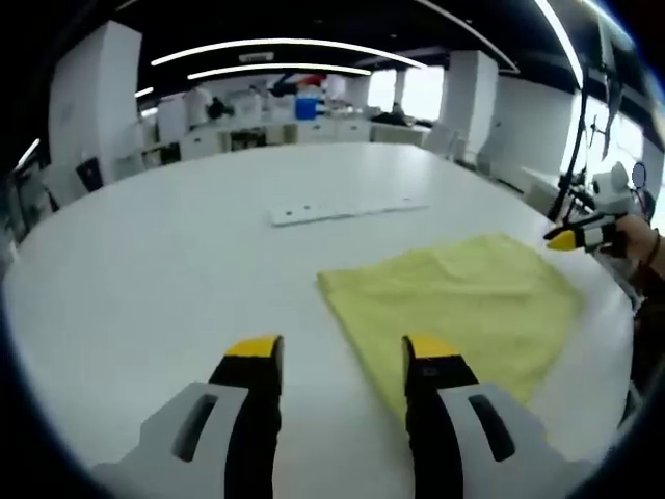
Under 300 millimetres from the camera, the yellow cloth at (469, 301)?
Yes
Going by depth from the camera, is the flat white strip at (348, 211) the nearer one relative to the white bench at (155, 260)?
No
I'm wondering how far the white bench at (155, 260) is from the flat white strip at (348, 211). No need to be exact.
304 millimetres
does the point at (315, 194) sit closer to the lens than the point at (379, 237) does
No
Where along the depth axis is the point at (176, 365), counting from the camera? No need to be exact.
125 millimetres
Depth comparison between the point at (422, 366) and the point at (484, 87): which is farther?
The point at (484, 87)
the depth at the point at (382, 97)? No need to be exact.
5255 millimetres
